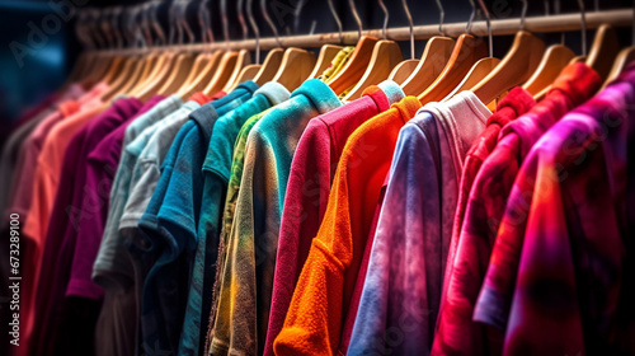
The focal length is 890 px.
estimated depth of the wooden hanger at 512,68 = 6ft
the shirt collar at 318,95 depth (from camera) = 6ft
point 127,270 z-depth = 7ft
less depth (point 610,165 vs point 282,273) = Point 610,165
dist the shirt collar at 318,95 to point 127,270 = 2ft
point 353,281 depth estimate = 5ft
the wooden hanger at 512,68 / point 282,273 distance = 2ft
